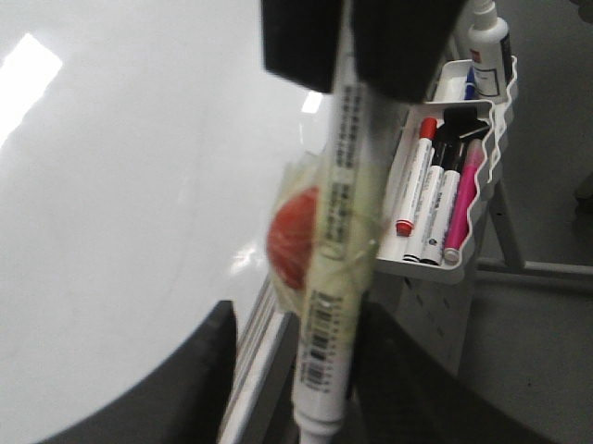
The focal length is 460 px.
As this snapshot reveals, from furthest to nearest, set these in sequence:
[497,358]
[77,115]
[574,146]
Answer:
[574,146] > [497,358] > [77,115]

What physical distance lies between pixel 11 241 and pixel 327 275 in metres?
0.181

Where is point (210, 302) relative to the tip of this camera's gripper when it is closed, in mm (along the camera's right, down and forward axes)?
(-43, 17, 114)

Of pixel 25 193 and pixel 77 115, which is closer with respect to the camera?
pixel 25 193

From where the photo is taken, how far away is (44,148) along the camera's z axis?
0.232 m

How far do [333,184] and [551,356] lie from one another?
997 millimetres

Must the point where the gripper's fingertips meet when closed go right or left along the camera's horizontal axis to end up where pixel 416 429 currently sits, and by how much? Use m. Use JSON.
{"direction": "right", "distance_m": 0.019}

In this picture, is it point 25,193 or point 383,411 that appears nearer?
point 383,411

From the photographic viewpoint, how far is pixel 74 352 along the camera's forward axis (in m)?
0.203

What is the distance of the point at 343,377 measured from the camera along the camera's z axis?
9.9 cm

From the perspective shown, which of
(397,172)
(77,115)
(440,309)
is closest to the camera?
(77,115)

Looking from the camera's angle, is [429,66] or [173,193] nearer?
[429,66]

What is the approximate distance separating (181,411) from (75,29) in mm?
256

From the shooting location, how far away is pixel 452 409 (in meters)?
0.071

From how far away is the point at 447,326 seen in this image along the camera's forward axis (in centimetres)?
60.6

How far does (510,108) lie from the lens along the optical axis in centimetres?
50.3

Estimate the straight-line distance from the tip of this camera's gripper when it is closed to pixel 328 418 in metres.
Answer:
0.023

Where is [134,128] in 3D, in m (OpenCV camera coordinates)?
(-0.089, -0.041, 0.252)

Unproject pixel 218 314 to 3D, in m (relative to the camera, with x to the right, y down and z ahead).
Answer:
(-0.017, 0.025, 0.101)

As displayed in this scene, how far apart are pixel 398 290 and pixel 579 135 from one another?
0.944m

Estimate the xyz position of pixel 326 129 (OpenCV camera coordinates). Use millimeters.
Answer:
(19, -47, 294)

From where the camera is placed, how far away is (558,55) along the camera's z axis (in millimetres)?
1340

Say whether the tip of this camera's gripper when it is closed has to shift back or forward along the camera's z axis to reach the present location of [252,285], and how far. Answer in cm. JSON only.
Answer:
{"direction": "forward", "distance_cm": 12.5}

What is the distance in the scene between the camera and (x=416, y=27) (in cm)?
8.0

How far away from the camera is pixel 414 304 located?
510 millimetres

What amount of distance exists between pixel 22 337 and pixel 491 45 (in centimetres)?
48.6
